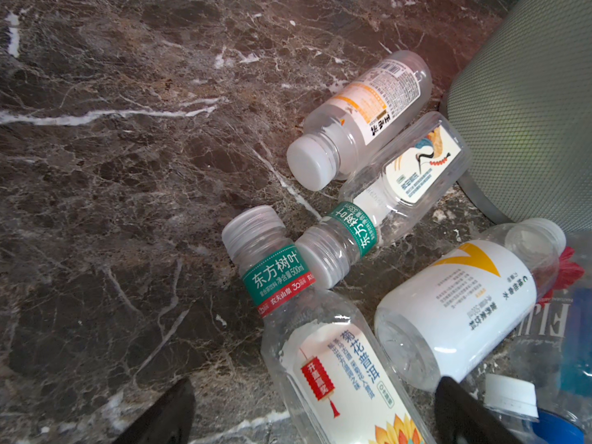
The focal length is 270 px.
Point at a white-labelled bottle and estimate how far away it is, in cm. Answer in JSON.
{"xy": [362, 117], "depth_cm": 20.6}
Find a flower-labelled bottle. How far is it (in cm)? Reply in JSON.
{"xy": [365, 432], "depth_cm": 13.8}
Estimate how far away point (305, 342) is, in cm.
14.8
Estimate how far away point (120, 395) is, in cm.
16.6
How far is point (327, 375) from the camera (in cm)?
14.2
